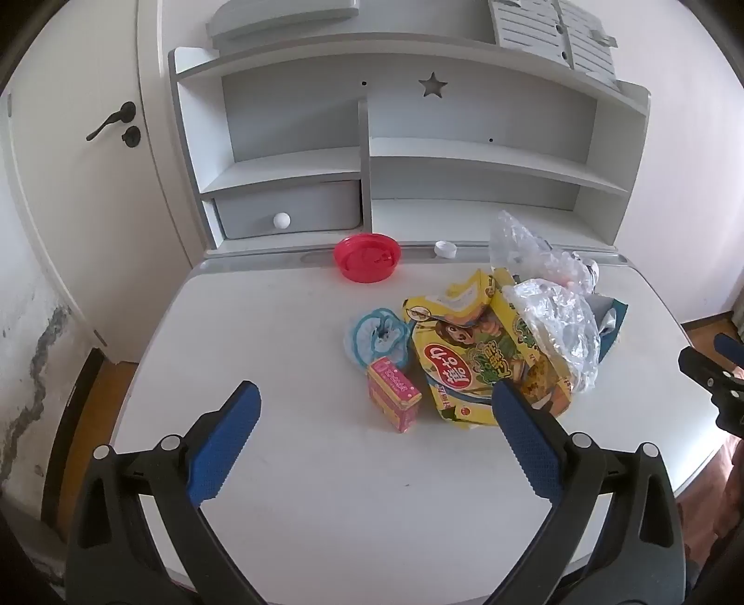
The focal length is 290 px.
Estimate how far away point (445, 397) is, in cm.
18.1
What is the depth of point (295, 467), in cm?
18.9
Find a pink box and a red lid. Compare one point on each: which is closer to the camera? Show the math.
Pink box: pixel (395, 394), depth ≈ 18.2 cm
Red lid: pixel (367, 257), depth ≈ 37.1 cm
Compare the depths: 18.2 < 37.1
Closer to the camera: pink box
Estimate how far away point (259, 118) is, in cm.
39.8
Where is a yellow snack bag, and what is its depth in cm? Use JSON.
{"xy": [470, 368], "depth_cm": 20.4}
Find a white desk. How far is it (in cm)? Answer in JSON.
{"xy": [279, 335], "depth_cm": 28.6}
